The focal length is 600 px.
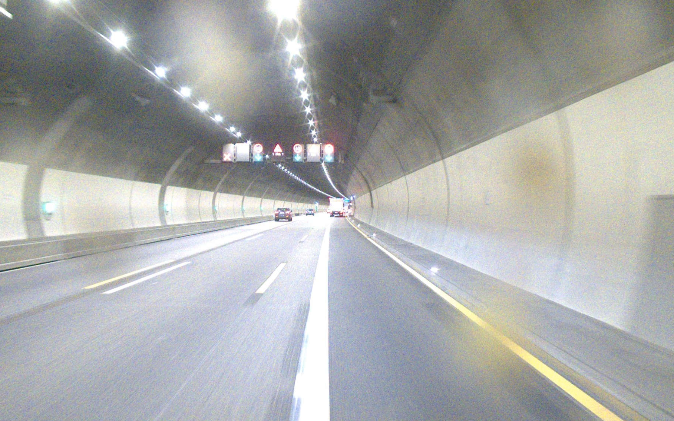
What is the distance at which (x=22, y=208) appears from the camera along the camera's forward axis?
25.2 m

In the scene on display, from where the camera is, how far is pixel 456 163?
58.3ft

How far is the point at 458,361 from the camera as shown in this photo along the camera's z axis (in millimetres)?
6043

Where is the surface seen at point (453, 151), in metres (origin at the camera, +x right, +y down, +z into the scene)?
(3.49, -1.68, 17.94)

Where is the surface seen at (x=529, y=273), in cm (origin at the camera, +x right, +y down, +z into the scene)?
(353, 110, 1094)

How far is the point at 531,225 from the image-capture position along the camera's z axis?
11.4m

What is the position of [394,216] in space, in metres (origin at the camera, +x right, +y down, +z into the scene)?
(3.40, 0.35, 35.35)

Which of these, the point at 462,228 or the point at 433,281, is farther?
the point at 462,228

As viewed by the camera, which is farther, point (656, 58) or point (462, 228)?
point (462, 228)

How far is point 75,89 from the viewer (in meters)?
24.5

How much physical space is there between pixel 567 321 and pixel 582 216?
2072 mm

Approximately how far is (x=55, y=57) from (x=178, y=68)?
294 inches

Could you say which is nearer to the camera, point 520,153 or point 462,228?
point 520,153

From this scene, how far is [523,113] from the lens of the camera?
11.3m

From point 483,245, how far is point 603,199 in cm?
610

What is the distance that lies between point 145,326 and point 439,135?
1314cm

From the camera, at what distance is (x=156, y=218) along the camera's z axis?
44217 millimetres

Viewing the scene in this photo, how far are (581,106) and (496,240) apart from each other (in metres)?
5.09

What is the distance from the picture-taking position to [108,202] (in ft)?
115

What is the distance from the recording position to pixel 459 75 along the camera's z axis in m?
13.9

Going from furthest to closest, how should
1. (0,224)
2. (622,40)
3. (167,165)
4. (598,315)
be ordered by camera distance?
(167,165) → (0,224) → (598,315) → (622,40)

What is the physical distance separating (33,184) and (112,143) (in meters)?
6.85

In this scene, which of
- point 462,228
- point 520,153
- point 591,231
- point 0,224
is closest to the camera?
point 591,231
